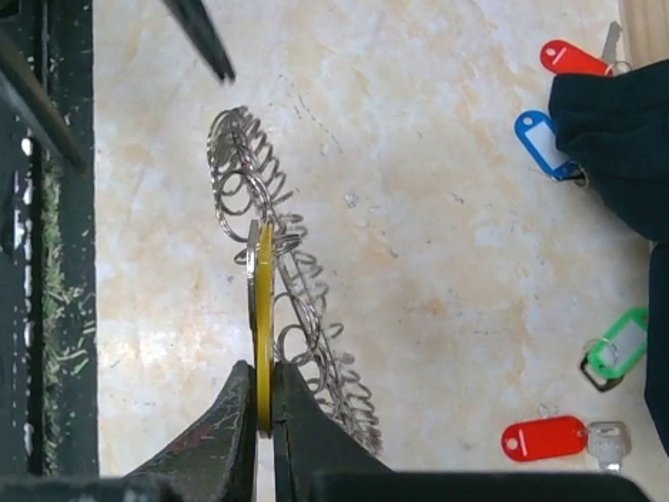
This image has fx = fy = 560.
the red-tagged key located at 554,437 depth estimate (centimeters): 31.8
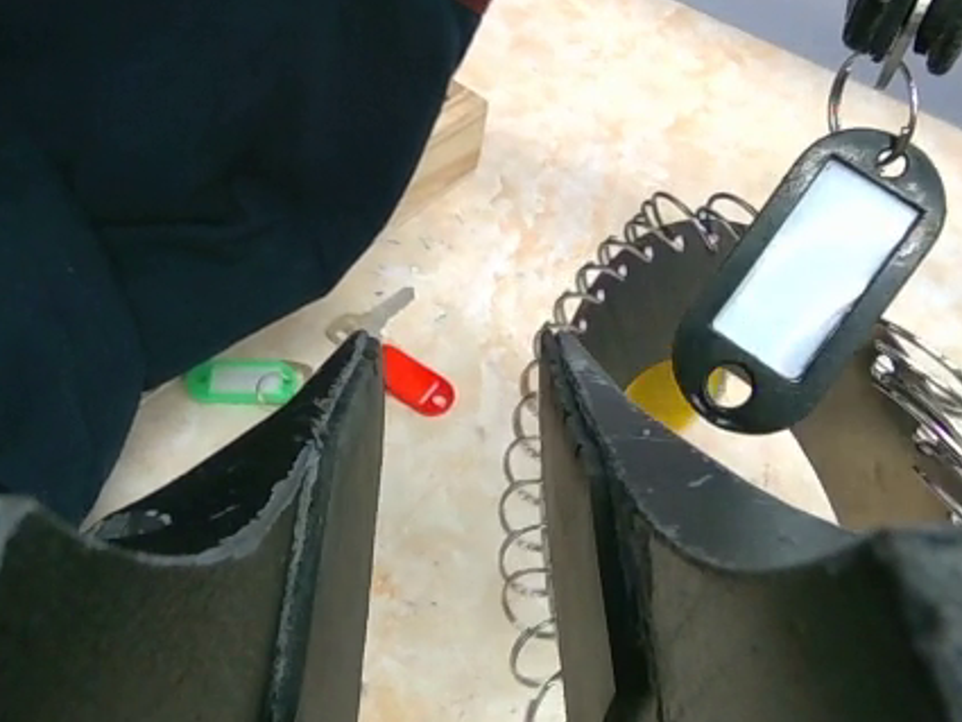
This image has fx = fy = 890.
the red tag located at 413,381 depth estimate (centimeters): 41.3
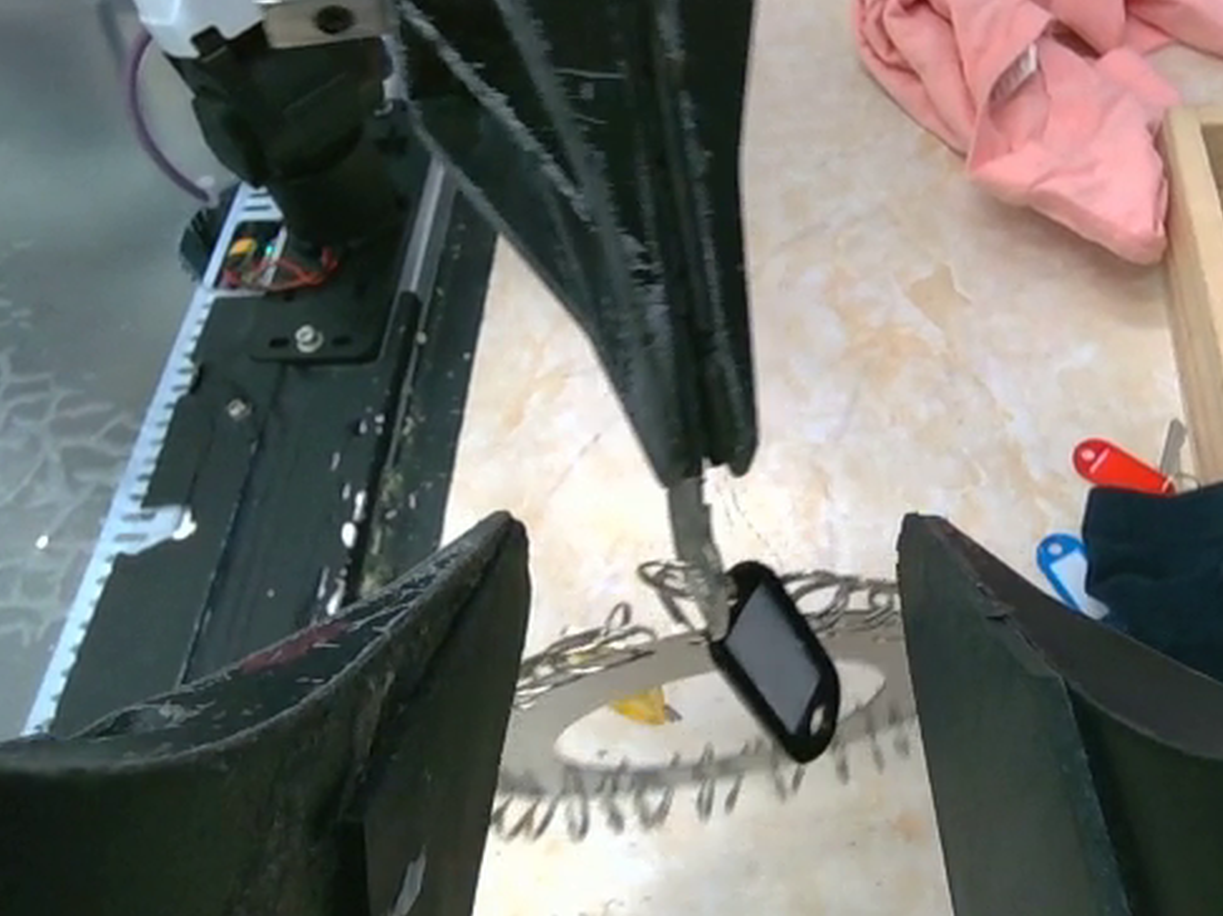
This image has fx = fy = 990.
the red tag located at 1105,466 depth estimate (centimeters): 45.3
